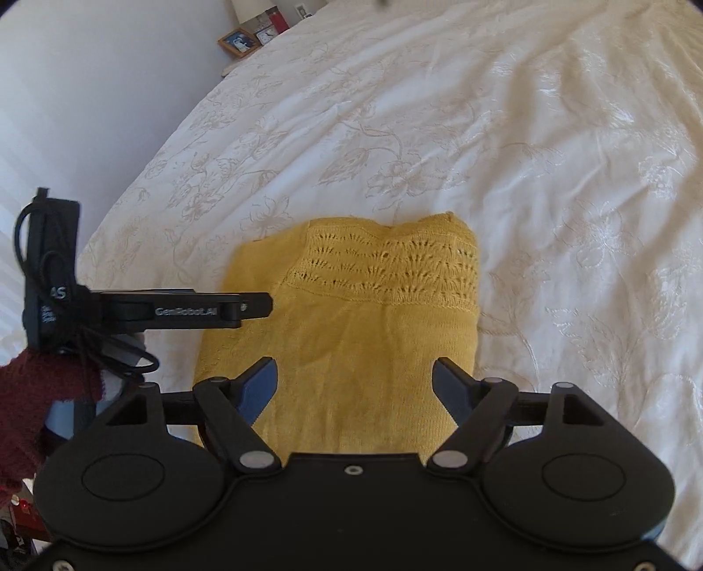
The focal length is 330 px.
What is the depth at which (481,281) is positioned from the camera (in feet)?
0.71

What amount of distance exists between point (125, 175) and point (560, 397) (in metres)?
1.52

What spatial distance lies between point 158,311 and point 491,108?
0.36 m

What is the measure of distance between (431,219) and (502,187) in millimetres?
72

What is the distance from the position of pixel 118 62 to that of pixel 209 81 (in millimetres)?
518

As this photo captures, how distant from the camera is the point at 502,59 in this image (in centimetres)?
35.3

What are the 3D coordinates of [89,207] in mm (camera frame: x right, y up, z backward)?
(-1066, 327, -953)

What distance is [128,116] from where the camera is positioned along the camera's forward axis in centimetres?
99.4

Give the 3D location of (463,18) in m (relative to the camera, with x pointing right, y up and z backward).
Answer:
(0.217, 0.549, -0.465)

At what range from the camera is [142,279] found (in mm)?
382

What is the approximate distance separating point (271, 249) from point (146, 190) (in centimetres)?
41.7

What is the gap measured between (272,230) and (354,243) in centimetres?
10.7

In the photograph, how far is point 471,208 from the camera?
0.25 meters

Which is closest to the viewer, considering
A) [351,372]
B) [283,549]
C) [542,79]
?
[283,549]

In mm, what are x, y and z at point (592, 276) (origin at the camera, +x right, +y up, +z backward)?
(163, 8, -183)

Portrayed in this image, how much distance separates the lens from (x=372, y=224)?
0.27 metres

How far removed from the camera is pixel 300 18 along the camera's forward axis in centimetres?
121.8

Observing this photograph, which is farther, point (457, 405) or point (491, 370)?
point (491, 370)

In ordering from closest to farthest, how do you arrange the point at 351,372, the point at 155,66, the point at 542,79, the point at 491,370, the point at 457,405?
the point at 457,405 → the point at 491,370 → the point at 351,372 → the point at 542,79 → the point at 155,66

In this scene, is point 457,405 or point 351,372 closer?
point 457,405

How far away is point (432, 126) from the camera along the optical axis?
31.6 cm

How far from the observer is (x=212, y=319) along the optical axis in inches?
7.06

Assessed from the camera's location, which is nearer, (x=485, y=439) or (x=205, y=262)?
(x=485, y=439)
